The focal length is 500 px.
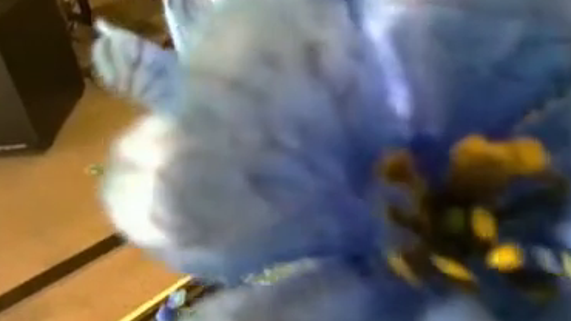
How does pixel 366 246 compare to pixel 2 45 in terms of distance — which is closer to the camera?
pixel 366 246

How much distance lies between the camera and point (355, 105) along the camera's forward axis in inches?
3.04

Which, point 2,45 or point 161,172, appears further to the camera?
point 2,45

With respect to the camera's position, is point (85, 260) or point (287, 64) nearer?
point (287, 64)

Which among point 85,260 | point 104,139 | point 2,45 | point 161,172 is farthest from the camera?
point 104,139

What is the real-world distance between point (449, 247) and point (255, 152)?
3.7 centimetres

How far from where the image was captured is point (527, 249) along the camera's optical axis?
75 millimetres

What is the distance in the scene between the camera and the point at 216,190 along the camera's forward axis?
0.071 meters

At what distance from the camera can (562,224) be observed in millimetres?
73

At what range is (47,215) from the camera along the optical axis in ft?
6.455

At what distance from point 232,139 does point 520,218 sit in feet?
0.156

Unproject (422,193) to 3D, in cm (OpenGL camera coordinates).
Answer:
(2.4, -0.6, -8.4)

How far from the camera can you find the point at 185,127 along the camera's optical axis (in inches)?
2.78

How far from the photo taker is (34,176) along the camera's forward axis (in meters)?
2.166

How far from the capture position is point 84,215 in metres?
1.950

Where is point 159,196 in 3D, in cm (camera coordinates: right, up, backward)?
(-1.6, -0.5, -6.9)

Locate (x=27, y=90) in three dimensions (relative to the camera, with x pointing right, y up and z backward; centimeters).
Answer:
(-104.1, 28.6, -218.7)

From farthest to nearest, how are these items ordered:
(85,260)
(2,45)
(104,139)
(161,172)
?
(104,139), (2,45), (85,260), (161,172)

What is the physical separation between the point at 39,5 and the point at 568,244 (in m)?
2.610

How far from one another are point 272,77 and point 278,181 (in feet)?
0.049

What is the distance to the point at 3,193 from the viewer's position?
2.093 m

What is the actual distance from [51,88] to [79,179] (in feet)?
1.731

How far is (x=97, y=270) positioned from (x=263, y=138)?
1.786m
